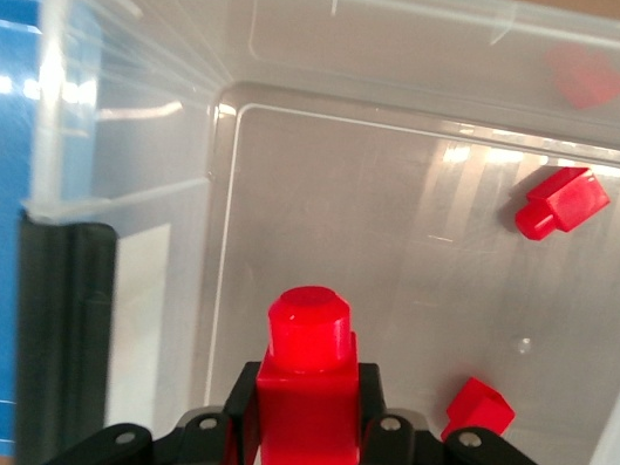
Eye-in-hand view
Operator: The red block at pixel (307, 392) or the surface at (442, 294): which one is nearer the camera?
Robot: the red block at pixel (307, 392)
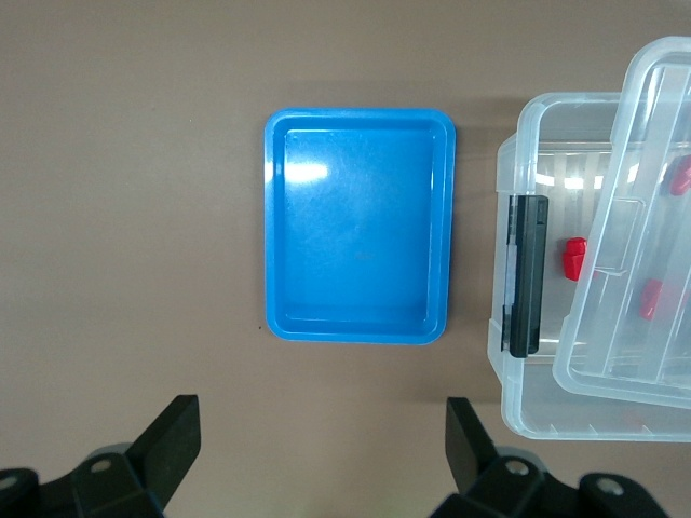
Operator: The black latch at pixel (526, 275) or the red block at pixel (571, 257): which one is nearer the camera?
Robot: the black latch
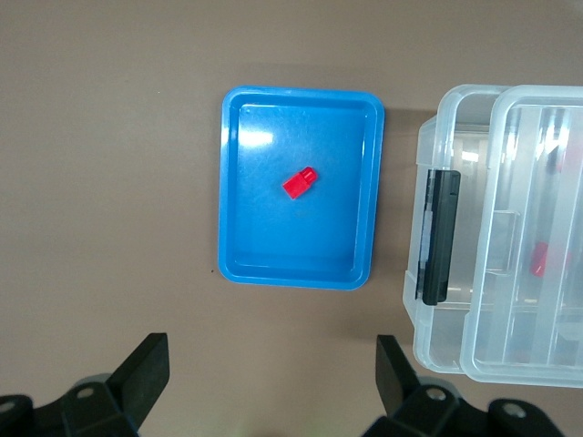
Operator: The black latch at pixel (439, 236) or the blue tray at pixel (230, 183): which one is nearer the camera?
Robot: the black latch
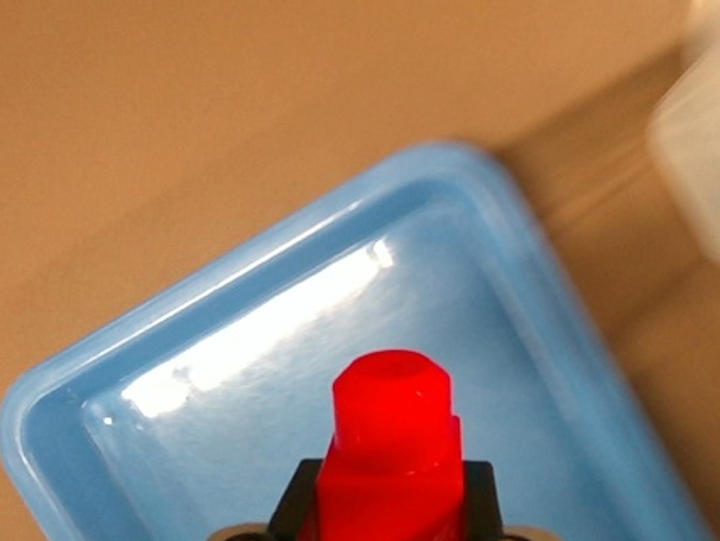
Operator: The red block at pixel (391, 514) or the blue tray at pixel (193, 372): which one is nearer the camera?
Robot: the red block
